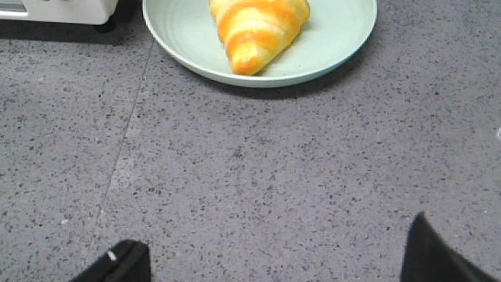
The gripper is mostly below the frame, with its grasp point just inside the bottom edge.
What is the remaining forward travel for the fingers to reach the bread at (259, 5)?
Roughly 27.2 centimeters.
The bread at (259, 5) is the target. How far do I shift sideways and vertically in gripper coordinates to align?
1.0 centimeters to the left and 4.9 centimeters up.
